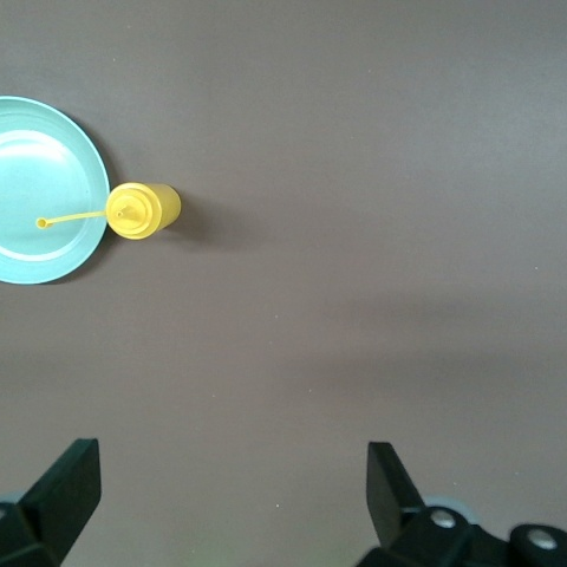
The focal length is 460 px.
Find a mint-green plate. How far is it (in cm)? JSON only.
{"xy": [8, 162], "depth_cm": 50.0}
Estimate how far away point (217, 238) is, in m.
0.532
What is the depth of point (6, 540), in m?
0.098
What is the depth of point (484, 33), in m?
0.497
